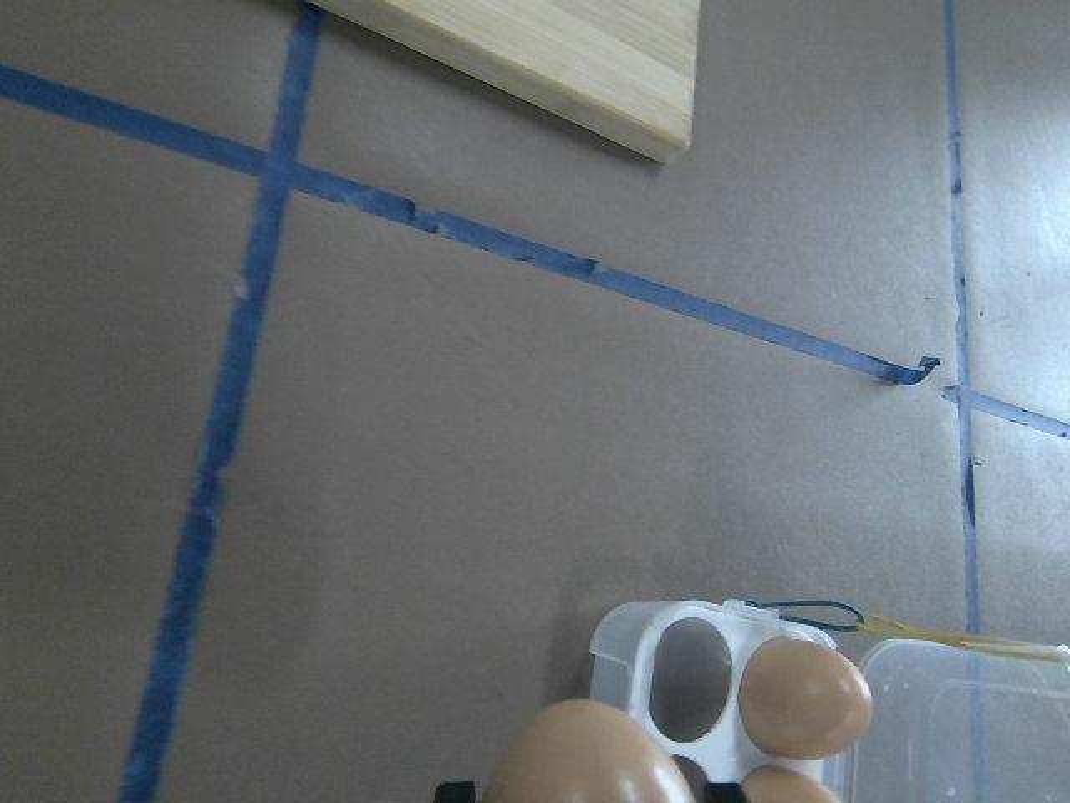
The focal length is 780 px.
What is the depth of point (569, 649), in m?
0.290
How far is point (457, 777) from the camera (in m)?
0.259
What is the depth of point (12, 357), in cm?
21.4
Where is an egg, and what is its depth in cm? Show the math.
Position in the image: (805, 695)
Edge pixels: (741, 690), (872, 711)
Span in the image = √((872 − 741)² + (711 − 690)²) = 133 px
Real span ≈ 4.6 cm
Distance from the camera = focal length × real span ÷ span in the image = 780 × 4.6 ÷ 133 = 27.0 cm
